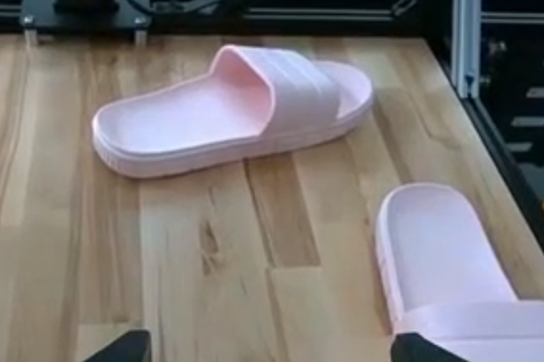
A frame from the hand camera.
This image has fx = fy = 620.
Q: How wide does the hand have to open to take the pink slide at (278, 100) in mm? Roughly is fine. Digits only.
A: 100
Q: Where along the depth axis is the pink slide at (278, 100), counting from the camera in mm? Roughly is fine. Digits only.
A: 496
